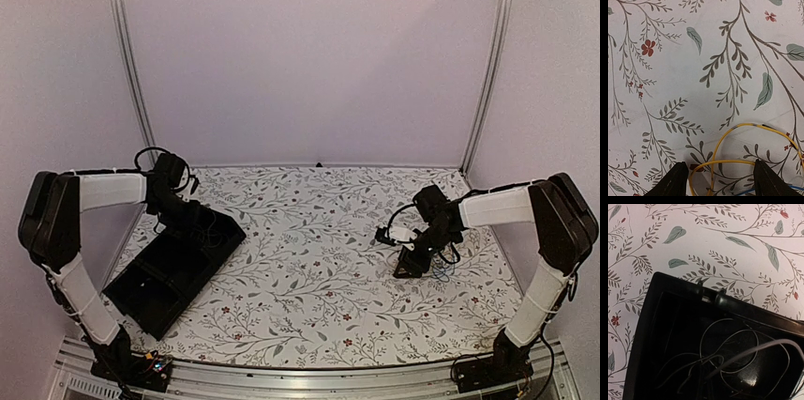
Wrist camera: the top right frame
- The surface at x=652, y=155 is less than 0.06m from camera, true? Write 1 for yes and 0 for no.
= 0
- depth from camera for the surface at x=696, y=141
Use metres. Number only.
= 0.098
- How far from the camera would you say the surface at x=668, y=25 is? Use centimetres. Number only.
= 9.9
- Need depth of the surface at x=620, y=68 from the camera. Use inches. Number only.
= 4.1
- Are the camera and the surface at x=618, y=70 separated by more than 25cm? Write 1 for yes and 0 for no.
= 0
